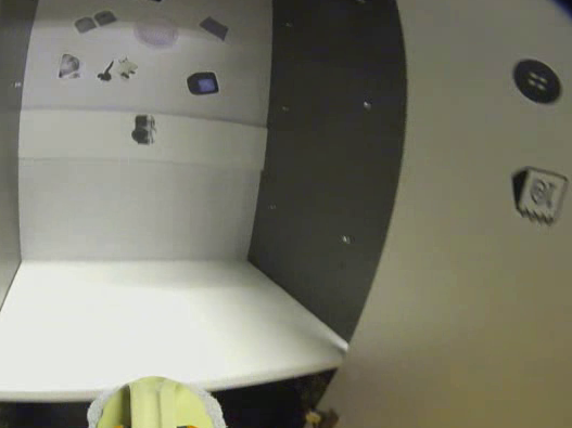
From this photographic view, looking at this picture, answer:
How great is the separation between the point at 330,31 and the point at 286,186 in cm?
25.7

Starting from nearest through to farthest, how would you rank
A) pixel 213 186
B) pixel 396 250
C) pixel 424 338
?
1. pixel 424 338
2. pixel 396 250
3. pixel 213 186

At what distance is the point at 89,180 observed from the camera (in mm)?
419

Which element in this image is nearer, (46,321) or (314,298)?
(46,321)

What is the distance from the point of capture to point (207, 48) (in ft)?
1.571

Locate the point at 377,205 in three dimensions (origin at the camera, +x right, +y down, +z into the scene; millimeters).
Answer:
(93, -12, 342)

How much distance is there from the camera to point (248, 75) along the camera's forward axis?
0.524 metres

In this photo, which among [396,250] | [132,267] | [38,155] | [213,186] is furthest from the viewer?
[213,186]

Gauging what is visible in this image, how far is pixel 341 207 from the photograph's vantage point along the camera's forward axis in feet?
1.288

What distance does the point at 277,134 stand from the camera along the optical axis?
1.710 ft

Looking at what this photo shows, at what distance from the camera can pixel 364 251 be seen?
1.158ft

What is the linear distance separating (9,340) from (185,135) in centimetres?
38.9

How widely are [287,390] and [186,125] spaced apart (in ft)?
1.459

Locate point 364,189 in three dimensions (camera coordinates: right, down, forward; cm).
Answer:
(8.4, -3.1, 36.1)

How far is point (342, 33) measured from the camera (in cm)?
37.5

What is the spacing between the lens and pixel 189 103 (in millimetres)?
481

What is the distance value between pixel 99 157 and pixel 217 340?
0.318 metres

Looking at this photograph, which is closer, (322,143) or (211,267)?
(322,143)

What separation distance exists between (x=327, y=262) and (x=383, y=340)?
137mm

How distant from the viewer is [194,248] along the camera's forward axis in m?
0.537

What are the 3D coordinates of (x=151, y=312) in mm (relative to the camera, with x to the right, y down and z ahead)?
(-143, 123, 342)

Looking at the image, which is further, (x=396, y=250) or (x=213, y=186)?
(x=213, y=186)

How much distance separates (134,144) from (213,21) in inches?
10.66
